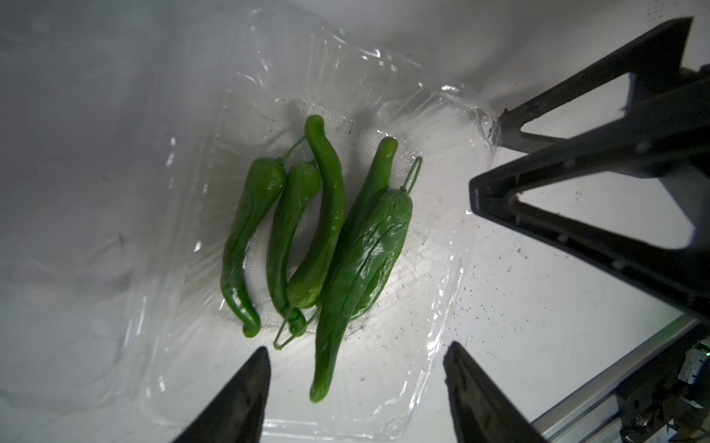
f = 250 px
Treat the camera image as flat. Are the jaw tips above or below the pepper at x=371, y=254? Below.
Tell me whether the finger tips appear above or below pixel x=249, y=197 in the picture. Below.
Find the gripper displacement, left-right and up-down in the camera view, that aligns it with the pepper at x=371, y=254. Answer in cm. 0.9 cm right / 1.1 cm up.
